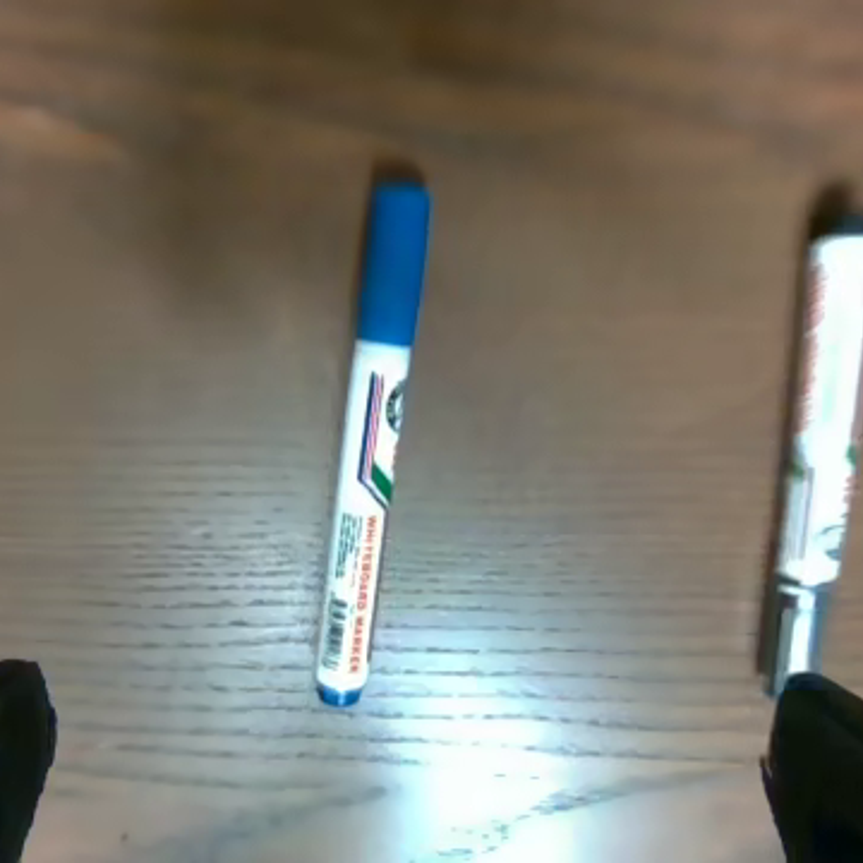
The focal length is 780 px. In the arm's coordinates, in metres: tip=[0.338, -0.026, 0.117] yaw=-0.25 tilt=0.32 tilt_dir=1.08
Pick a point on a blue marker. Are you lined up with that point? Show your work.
Blue marker: at (365, 456)
Spot straight below the gripper: (369, 499)
Gap right in the image ≈ -0.001 m
Gap up in the image ≈ 0.011 m
Image right, in the arm's axes = (cos(yaw), sin(yaw)) = (cos(-0.25), sin(-0.25)) = (0.969, -0.247)
Image up, in the arm's axes = (-sin(yaw), cos(yaw)) = (0.247, 0.969)
Move = gap right × image right + gap up × image up = -0.001 × (0.969, -0.247) + 0.011 × (0.247, 0.969) = (0.002, 0.011) m
Goal = tip + move = (0.338, -0.026) + (0.002, 0.011) = (0.340, -0.015) m
Length of the move = √(0.002² + 0.011²) = 0.011 m
Lined up (within 0.02 m)? 0.011 < 0.02, so yes
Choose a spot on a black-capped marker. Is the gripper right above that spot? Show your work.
Black-capped marker: at (825, 456)
Spot straight below the gripper: (369, 499)
Gap right in the image ≈ 0.125 m
Gap up in the image ≈ 0.011 m
Image right, in the arm's axes = (cos(yaw), sin(yaw)) = (cos(-0.25), sin(-0.25)) = (0.969, -0.247)
Image up, in the arm's axes = (-sin(yaw), cos(yaw)) = (0.247, 0.969)
Move = gap right × image right + gap up × image up = 0.125 × (0.969, -0.247) + 0.011 × (0.247, 0.969) = (0.124, -0.020) m
Goal = tip + move = (0.338, -0.026) + (0.124, -0.020) = (0.462, -0.046) m
Length of the move = √(0.124² + (-0.020)²) = 0.126 m
Lined up (within 0.02 m)? 0.126 ≥ 0.02, so no
